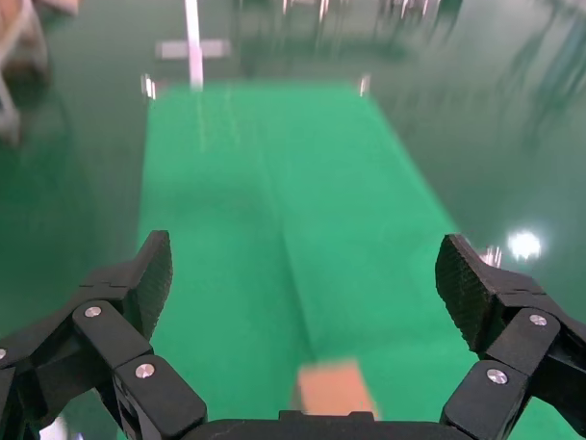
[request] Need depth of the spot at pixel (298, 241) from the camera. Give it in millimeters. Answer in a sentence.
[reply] The distance from the camera to the spot at pixel (298, 241) is 767mm.
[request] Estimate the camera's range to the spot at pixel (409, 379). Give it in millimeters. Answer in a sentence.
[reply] The estimated depth of the spot at pixel (409, 379) from the camera is 577mm.
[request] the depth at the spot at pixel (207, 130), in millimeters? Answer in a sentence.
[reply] The distance between the camera and the spot at pixel (207, 130) comes out to 1024mm.
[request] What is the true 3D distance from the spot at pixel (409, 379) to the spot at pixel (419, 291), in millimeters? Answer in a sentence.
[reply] In the real scene, the spot at pixel (409, 379) and the spot at pixel (419, 291) are separated by 157mm, point to point.
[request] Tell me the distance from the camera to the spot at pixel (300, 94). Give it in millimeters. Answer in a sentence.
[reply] The z-distance from the camera to the spot at pixel (300, 94) is 1127mm.
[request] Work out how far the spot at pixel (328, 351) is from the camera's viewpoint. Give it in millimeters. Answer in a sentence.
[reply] Looking through the camera, the spot at pixel (328, 351) is about 617mm away.
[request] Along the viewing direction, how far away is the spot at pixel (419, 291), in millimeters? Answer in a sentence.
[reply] From the lens, the spot at pixel (419, 291) is about 687mm away.
